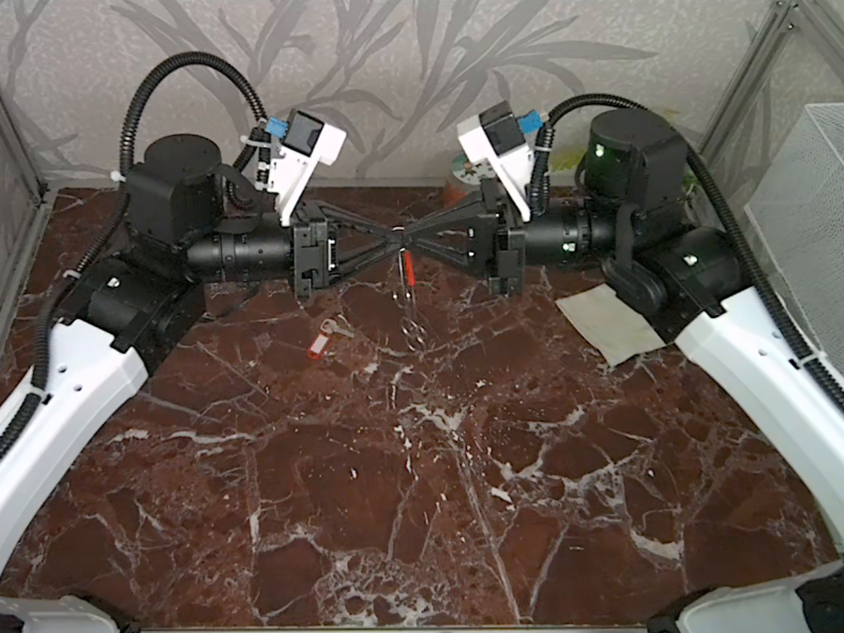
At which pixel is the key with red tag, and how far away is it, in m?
(328, 328), 1.050 m
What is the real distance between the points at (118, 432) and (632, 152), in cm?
74.3
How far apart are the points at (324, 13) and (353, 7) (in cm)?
4.4
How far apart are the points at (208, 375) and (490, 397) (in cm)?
40.5
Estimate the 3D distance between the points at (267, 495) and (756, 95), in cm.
96.4
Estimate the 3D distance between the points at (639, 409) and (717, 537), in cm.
18.0
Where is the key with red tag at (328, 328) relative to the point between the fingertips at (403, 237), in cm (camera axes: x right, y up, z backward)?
-7.1, -13.4, -43.7
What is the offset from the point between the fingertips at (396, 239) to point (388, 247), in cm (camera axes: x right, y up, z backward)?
-0.7, -0.7, 0.9
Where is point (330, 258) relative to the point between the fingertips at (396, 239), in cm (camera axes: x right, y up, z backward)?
-5.8, -1.6, 2.4
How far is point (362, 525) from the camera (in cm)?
86.1
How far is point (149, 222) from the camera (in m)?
0.511
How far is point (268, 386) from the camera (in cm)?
98.2
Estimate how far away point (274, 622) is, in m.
0.792
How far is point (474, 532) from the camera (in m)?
0.856
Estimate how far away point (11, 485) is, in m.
0.427
